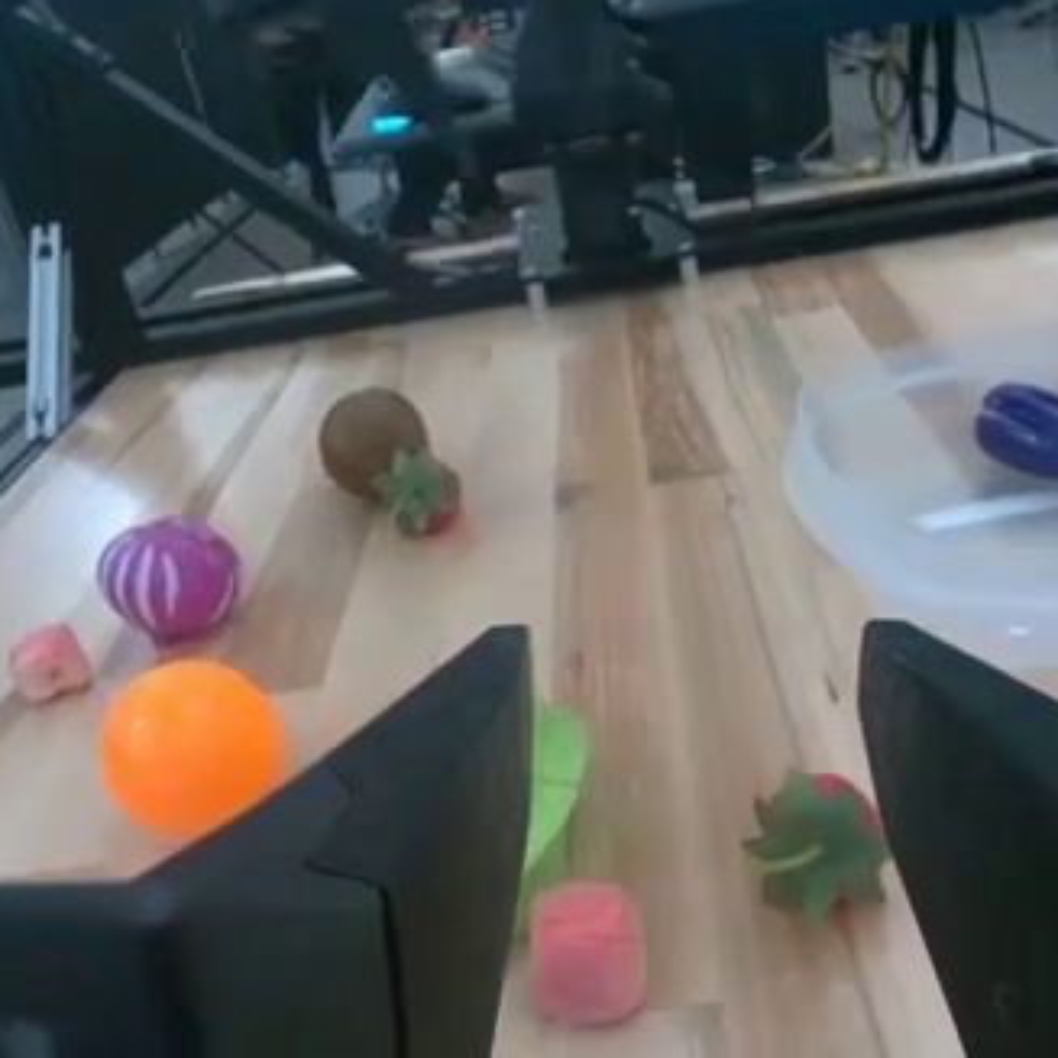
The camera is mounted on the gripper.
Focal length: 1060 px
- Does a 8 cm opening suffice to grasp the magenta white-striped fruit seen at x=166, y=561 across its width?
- yes
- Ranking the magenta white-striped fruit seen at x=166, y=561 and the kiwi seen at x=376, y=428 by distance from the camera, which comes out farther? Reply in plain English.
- The kiwi lies farther out.
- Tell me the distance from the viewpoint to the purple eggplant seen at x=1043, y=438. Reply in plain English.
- 40.5 cm, roughly.
